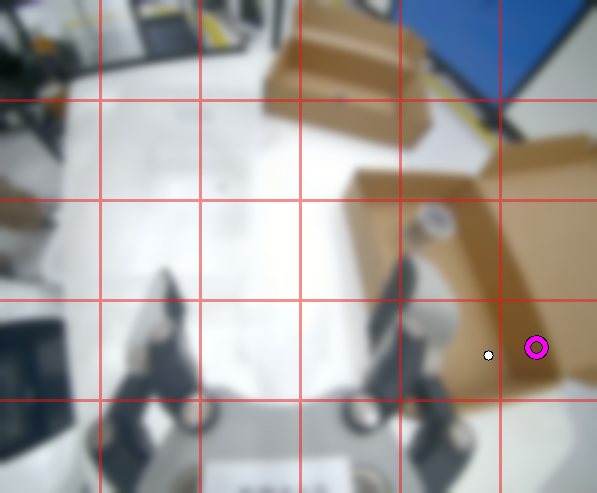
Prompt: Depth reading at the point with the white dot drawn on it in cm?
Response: 30.1 cm.

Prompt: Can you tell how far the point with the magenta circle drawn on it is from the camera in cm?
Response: 26.1 cm.

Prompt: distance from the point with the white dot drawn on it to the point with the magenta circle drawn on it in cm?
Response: 5.9 cm.

